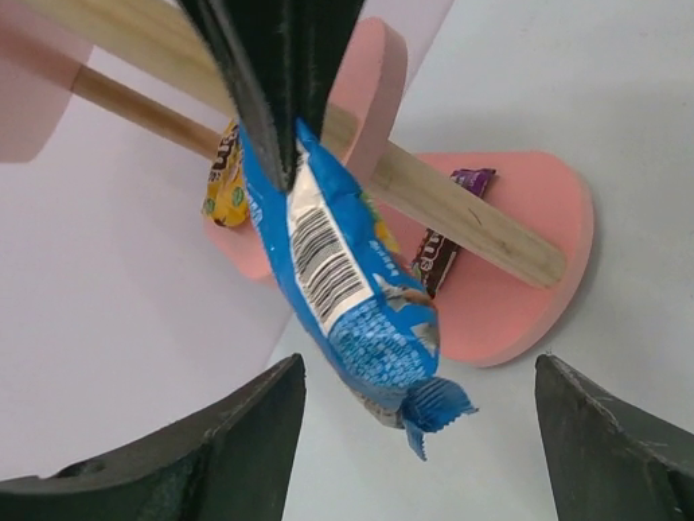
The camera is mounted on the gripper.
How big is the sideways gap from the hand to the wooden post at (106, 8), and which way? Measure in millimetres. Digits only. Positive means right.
-123
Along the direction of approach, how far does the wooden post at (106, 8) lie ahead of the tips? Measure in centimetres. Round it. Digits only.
14
